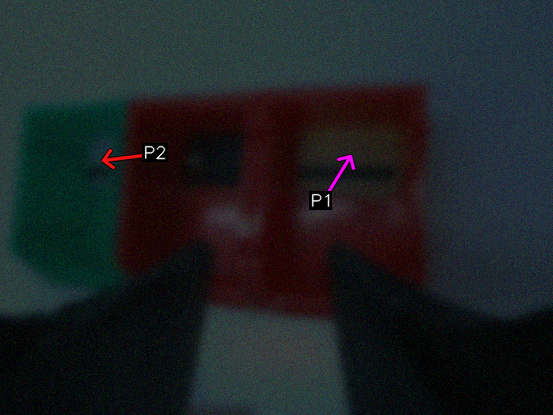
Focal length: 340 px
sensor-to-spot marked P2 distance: 37.7 cm
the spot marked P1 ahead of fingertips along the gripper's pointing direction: 14.8 cm
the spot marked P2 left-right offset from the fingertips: left 19.0 cm
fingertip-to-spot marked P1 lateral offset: right 7.0 cm
